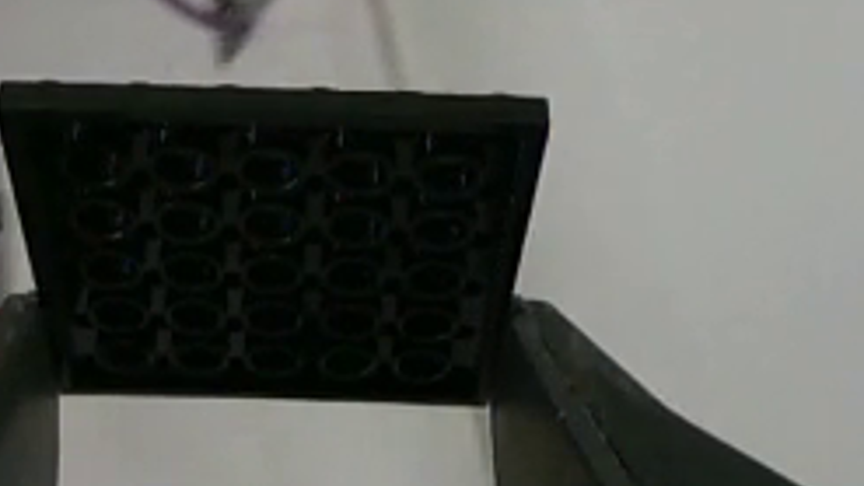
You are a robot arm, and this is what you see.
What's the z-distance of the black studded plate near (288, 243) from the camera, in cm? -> 13.3cm.
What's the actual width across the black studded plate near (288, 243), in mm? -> 49mm.
